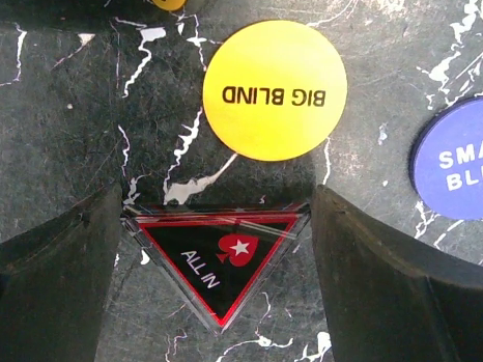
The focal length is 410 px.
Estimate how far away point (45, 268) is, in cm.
8.4
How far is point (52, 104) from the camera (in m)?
0.140
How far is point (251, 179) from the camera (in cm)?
15.1
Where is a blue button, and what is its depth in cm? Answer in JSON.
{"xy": [481, 156], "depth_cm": 14.5}
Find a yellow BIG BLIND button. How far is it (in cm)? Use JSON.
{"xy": [276, 76], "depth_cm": 13.4}
